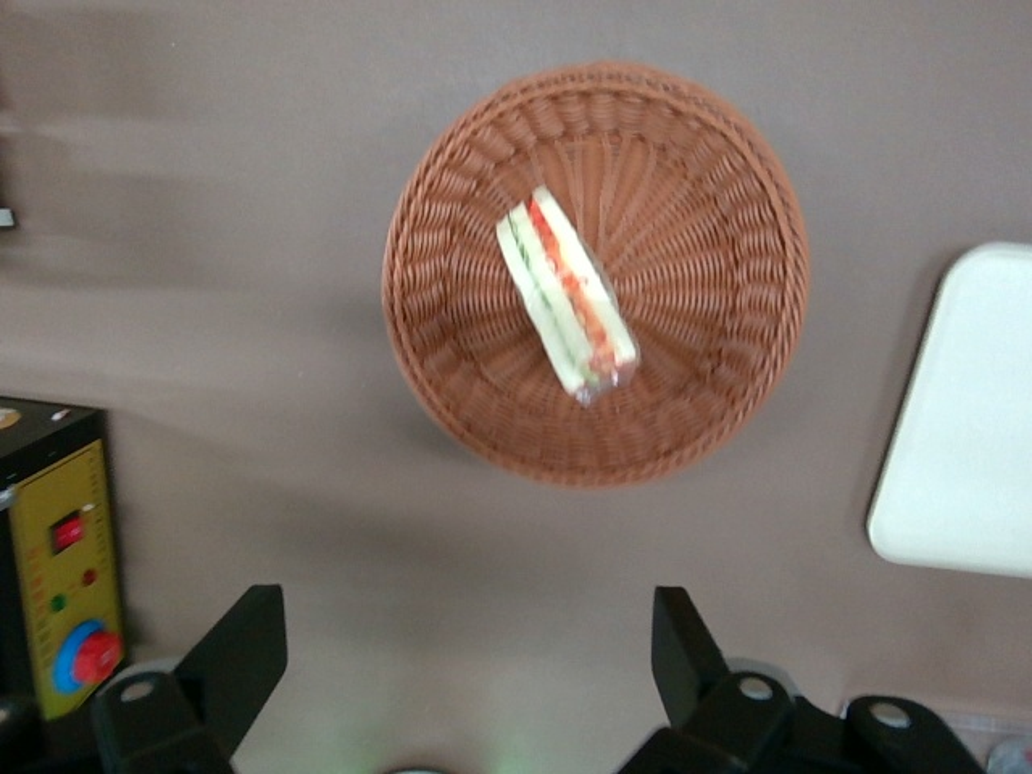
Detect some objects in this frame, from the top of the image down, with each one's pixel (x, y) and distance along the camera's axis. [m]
wicker basket: [694, 220], 0.455 m
wrapped sandwich: [566, 295], 0.399 m
white plastic tray: [955, 489], 0.522 m
yellow black control box: [62, 631], 0.503 m

